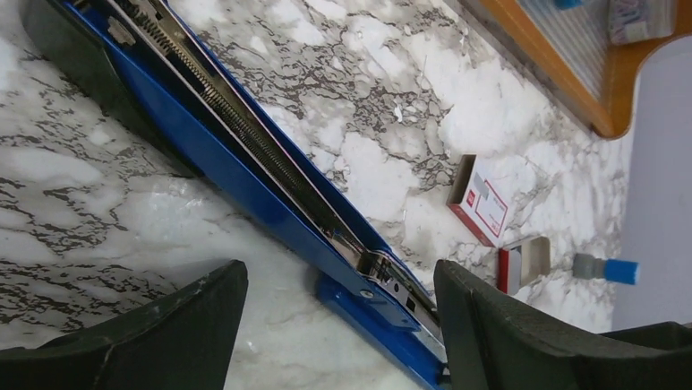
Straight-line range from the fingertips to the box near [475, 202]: 147mm.
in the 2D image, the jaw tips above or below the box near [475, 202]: Below.
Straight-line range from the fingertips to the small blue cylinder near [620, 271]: 430mm.
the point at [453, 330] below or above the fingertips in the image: Below.
